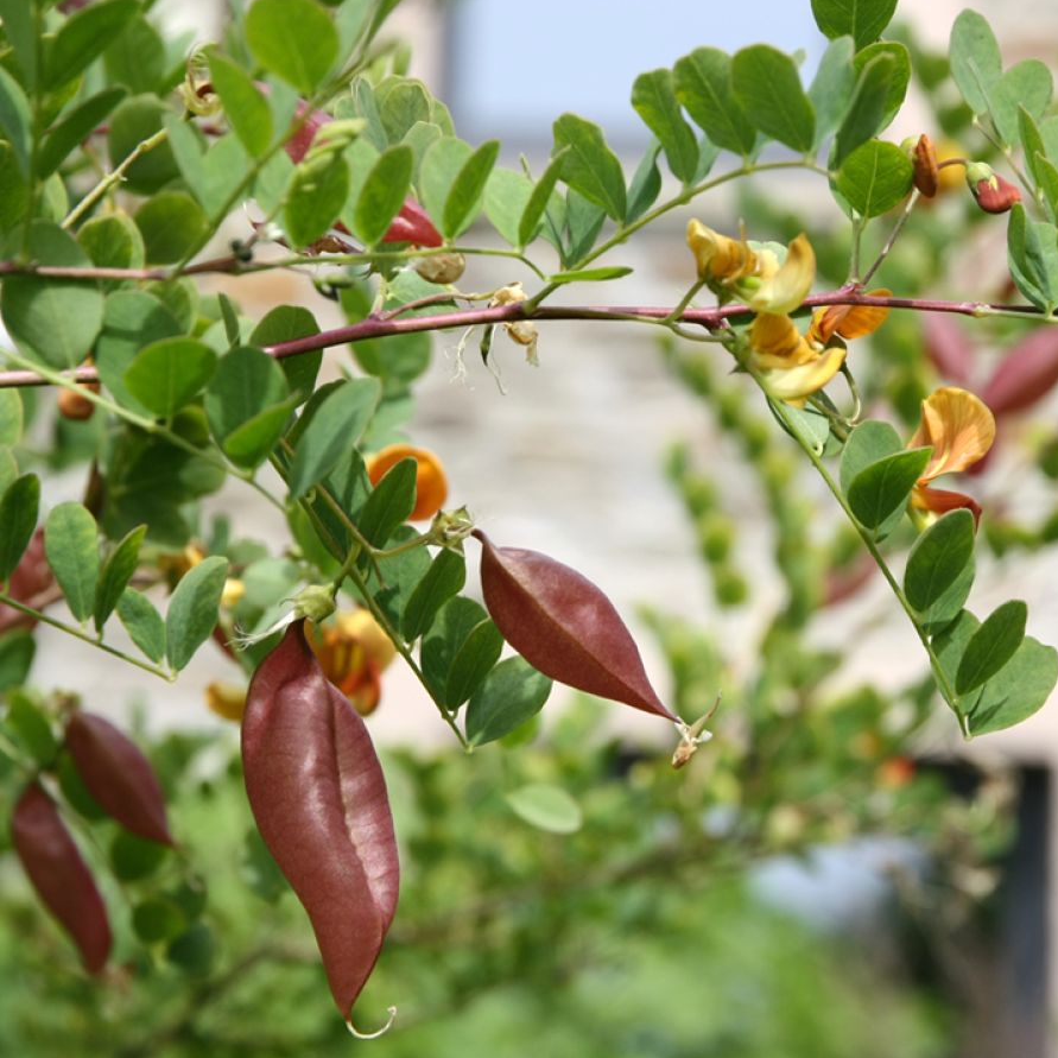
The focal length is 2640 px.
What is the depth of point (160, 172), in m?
0.460
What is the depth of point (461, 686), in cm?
40.7
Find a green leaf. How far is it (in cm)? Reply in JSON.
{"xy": [73, 556], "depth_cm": 40.6}
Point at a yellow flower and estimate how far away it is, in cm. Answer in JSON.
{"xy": [950, 447], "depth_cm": 40.0}
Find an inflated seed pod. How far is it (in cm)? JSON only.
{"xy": [321, 810], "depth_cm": 37.7}
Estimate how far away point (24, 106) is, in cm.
37.5
